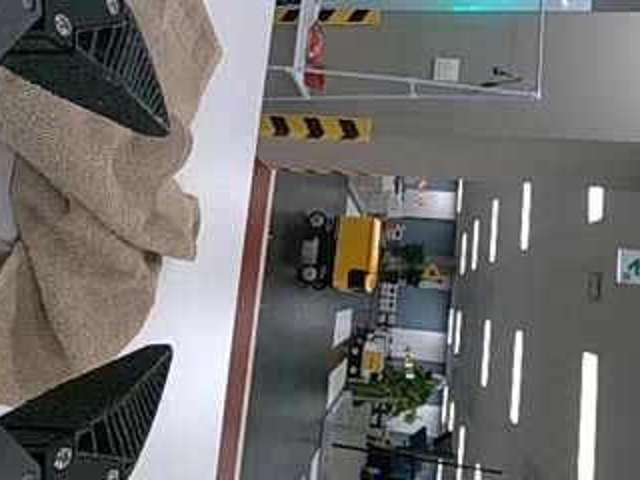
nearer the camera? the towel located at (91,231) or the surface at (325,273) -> the towel located at (91,231)
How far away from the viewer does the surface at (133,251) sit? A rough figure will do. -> 0.3 m
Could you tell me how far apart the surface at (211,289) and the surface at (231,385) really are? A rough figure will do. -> 2.4 m
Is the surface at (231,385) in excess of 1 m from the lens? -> yes
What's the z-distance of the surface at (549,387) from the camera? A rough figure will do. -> 4.7 m
